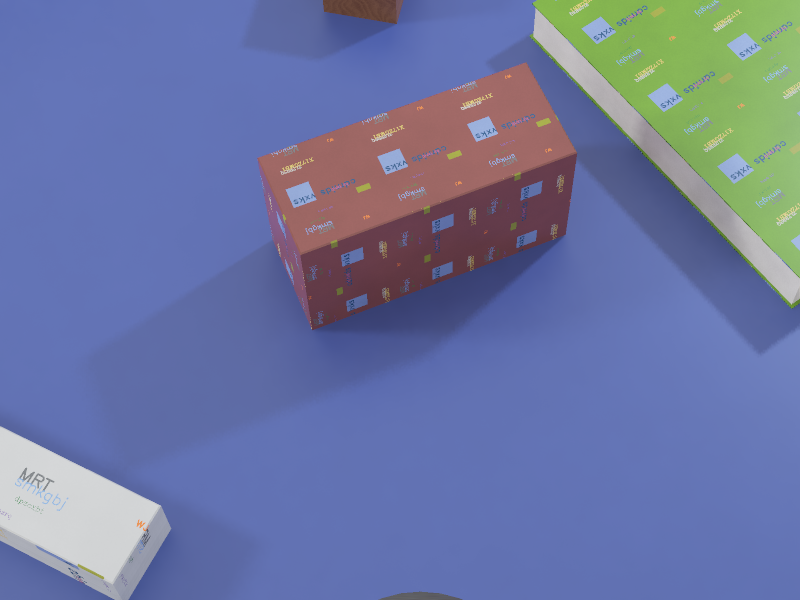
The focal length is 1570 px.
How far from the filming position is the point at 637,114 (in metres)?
0.951

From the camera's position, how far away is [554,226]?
36.57 inches

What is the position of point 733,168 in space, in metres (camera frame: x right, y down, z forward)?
(0.196, -0.077, 0.924)

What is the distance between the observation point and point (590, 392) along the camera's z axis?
89.6cm

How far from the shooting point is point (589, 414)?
89.0 cm

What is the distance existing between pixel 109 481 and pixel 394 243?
0.201 metres

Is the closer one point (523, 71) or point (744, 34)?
point (523, 71)

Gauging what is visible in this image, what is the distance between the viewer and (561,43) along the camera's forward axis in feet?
3.230

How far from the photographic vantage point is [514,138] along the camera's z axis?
0.869m

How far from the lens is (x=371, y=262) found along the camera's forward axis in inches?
34.53

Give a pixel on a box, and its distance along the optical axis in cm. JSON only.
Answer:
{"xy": [419, 194], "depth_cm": 85.4}

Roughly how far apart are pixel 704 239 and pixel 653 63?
11.3 centimetres

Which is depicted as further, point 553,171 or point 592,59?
point 592,59

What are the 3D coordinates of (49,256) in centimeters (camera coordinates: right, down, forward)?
(-21.1, -2.6, 94.6)

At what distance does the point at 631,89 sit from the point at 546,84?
6.6cm

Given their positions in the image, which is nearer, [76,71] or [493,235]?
[493,235]

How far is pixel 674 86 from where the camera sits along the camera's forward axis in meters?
0.953

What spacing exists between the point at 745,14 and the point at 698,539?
1.099 feet
